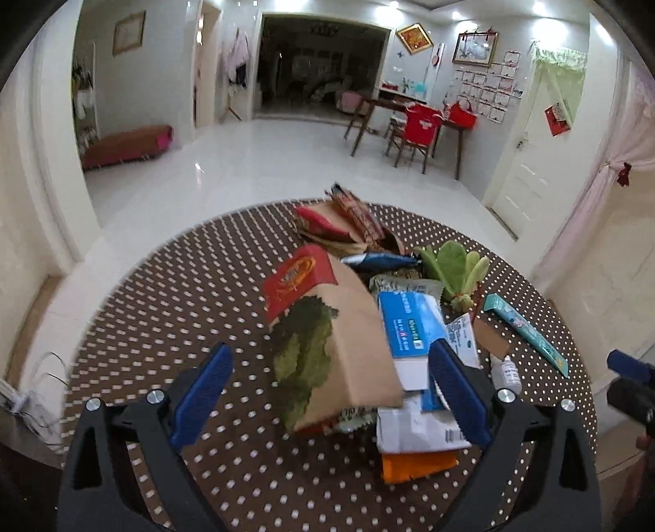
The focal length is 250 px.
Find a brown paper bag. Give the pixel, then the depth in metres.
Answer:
(328, 327), 0.109 metres

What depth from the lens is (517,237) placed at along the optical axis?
2061mm

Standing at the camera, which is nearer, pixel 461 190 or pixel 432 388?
pixel 432 388

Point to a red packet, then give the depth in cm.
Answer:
(340, 223), 23.9 cm

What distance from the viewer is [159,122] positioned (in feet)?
7.05

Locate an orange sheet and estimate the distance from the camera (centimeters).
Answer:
(418, 463), 11.3 centimeters

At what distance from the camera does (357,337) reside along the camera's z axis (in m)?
0.11

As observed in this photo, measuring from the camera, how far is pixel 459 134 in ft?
8.38

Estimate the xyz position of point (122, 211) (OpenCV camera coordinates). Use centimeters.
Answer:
(-158.2, -48.8, 141.2)

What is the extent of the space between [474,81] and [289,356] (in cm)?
384.5

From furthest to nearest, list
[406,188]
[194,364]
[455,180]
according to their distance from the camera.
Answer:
1. [455,180]
2. [406,188]
3. [194,364]

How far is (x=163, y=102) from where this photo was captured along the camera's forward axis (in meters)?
2.00

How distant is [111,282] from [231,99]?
152.43 inches

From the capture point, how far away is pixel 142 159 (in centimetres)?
214.8

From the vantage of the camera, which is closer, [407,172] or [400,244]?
[400,244]

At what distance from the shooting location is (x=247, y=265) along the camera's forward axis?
0.23 metres

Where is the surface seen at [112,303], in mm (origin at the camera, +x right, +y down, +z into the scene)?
(-197, 26, 167)

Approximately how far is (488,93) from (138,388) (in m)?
3.60

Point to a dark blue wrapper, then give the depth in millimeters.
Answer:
(379, 260), 210 millimeters

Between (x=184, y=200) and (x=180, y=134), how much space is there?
62.31 inches

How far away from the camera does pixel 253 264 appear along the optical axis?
0.765ft

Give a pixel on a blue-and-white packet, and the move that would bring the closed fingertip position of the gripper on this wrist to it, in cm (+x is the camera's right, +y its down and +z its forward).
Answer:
(407, 323), offset (5.4, -0.2, 3.5)
